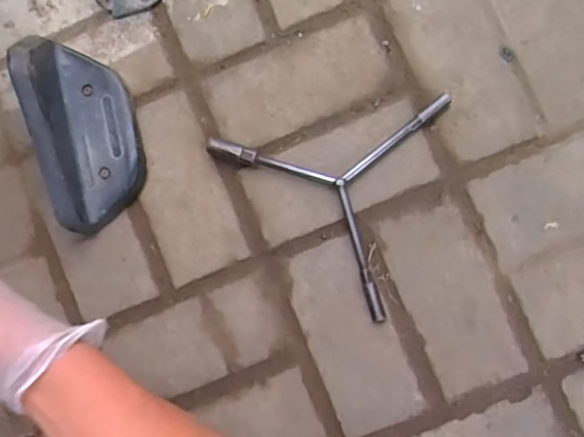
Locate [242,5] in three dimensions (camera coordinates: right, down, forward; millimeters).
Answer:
(-50, -215, 539)

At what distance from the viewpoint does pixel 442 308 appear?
0.50 metres

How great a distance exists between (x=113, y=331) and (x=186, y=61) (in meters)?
0.28

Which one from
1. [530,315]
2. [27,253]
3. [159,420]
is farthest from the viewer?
[27,253]

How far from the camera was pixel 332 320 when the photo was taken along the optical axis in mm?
512

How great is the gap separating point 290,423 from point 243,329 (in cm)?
9.9

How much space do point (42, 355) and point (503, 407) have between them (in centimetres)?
40.0

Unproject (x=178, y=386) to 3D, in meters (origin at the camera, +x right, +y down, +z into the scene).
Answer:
(-0.110, 0.163, 0.518)

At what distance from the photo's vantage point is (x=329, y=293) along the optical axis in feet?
1.69

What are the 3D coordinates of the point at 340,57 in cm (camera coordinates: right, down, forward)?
(4.8, -15.9, 52.8)

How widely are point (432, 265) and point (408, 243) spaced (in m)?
0.03

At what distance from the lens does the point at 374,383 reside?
507 millimetres

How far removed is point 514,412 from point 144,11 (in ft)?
1.74

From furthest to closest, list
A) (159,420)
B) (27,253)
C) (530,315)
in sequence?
1. (27,253)
2. (530,315)
3. (159,420)

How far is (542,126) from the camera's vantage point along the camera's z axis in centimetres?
50.7

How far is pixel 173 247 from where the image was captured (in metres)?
0.53

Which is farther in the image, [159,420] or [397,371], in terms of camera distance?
[397,371]

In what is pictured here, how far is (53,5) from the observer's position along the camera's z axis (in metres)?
0.56

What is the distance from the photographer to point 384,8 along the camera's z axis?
52.9 cm

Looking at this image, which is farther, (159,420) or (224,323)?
(224,323)

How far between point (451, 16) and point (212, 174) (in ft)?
0.92

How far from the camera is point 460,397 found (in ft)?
1.63
